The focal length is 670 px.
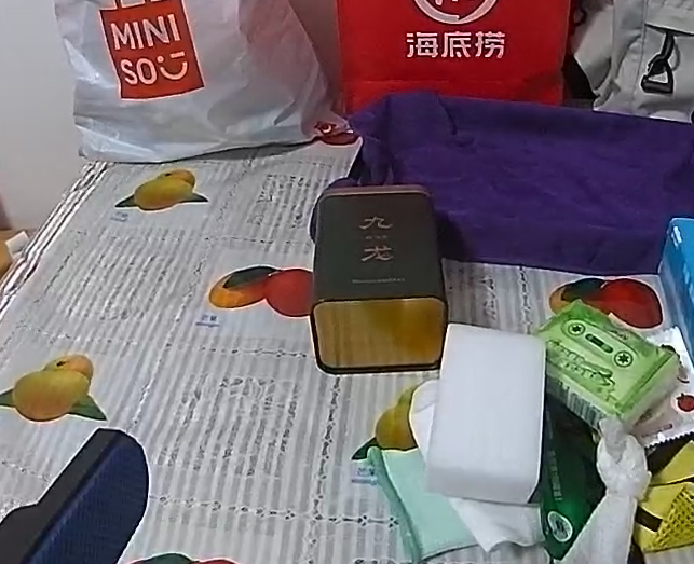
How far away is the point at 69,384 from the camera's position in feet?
1.377

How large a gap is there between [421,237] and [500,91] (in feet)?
0.961

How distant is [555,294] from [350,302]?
0.168 m

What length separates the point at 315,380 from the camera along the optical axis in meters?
0.418

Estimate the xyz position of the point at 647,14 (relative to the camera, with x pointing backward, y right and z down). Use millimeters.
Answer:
(-561, 288, -261)

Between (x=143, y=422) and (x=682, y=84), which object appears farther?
(x=682, y=84)

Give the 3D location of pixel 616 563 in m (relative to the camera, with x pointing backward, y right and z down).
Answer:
(-0.270, 0.121, 0.133)

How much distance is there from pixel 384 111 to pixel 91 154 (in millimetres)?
311

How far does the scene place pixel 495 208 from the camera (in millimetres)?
529

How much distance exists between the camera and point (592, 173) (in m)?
0.577

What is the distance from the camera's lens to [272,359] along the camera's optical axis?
0.433 m

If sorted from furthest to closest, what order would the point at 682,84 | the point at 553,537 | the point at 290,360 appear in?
1. the point at 682,84
2. the point at 290,360
3. the point at 553,537

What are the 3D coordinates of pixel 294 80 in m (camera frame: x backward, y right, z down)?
(-0.613, -0.053, -0.191)

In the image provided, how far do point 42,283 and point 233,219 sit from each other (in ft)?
0.566

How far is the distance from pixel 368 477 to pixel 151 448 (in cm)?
13.0

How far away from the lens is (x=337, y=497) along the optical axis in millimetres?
347

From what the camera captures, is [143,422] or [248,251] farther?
[248,251]

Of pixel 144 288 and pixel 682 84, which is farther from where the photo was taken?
pixel 682 84

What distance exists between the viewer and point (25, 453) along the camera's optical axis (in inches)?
14.65

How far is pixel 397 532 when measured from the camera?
328 mm

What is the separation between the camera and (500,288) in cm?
47.3

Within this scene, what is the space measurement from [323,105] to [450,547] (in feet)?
1.567

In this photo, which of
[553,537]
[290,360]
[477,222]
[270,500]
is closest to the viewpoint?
[553,537]
